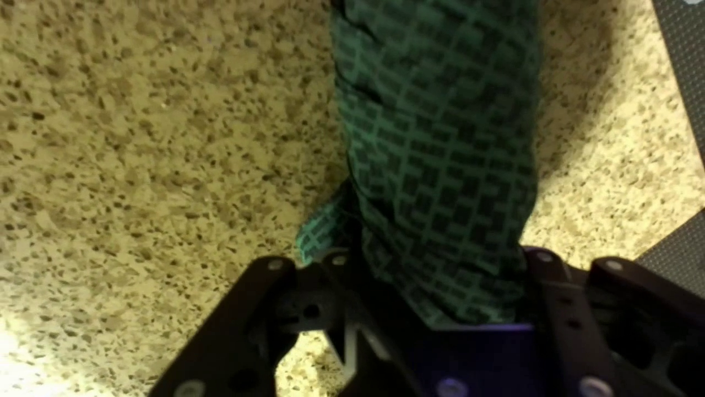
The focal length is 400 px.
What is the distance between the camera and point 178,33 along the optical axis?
131 millimetres

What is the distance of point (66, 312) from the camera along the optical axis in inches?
6.14

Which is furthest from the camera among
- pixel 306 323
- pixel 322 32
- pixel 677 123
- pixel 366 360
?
pixel 677 123

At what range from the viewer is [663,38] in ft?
0.550

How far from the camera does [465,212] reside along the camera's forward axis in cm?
10.6

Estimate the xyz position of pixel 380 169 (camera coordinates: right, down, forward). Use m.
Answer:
(0.007, -0.008, 0.111)

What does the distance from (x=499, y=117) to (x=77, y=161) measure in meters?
0.136

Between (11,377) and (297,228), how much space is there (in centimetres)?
12.8

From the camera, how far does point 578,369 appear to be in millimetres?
74

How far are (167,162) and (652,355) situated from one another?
16.4 cm

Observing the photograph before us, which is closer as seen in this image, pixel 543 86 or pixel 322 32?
pixel 322 32

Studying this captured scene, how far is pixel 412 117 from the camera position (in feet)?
0.330

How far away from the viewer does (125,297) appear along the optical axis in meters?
0.159

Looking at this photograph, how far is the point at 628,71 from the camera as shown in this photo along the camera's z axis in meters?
0.170

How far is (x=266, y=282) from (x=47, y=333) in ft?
0.361

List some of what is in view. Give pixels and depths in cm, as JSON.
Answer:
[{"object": "umbrella", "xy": [441, 154], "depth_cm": 10.2}]

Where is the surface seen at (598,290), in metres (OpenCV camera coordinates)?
(0.071, 0.027, 0.118)

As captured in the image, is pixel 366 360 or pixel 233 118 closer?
pixel 366 360
